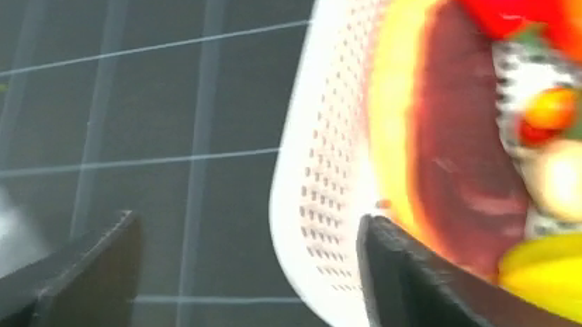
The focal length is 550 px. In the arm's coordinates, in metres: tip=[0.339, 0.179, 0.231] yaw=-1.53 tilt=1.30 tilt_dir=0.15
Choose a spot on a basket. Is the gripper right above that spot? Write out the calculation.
Basket: pixel (322, 188)
Spot straight below the gripper: (355, 300)
Error right in the picture ≈ -0.023 m
Error up in the picture ≈ 0.071 m
Picture right, in the arm's axes = (cos(yaw), sin(yaw)) = (cos(-1.53), sin(-1.53)) = (0.041, -0.999)
Picture up, in the arm's axes = (-sin(yaw), cos(yaw)) = (0.999, 0.041)
Move = error right × picture right + error up × picture up = -0.023 × (0.041, -0.999) + 0.071 × (0.999, 0.041) = (0.070, 0.026) m
Goal = tip + move = (0.339, 0.179) + (0.070, 0.026) = (0.409, 0.205) m
Length of the move = √(0.070² + 0.026²) = 0.075 m
Lined up (within 0.02 m)? 0.075 ≥ 0.02, so no
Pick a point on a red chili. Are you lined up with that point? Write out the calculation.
Red chili: pixel (503, 7)
Spot straight below the gripper: (355, 300)
Error right in the picture ≈ 0.093 m
Error up in the picture ≈ 0.169 m
Picture right, in the arm's axes = (cos(yaw), sin(yaw)) = (cos(-1.53), sin(-1.53)) = (0.041, -0.999)
Picture up, in the arm's axes = (-sin(yaw), cos(yaw)) = (0.999, 0.041)
Move = error right × picture right + error up × picture up = 0.093 × (0.041, -0.999) + 0.169 × (0.999, 0.041) = (0.173, -0.086) m
Goal = tip + move = (0.339, 0.179) + (0.173, -0.086) = (0.512, 0.093) m
Length of the move = √(0.173² + (-0.086)²) = 0.193 m
Lined up (within 0.02 m)? 0.193 ≥ 0.02, so no
